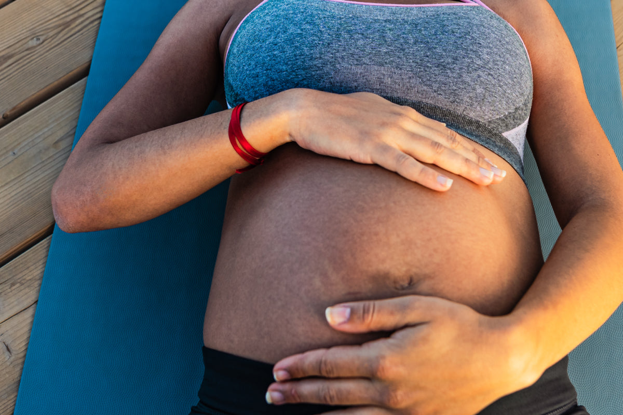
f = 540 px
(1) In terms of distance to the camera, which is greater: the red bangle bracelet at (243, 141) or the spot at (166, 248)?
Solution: The spot at (166, 248)
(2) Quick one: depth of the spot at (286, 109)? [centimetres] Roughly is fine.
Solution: Roughly 47 centimeters
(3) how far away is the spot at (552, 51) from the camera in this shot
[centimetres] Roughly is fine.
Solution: Roughly 56 centimeters
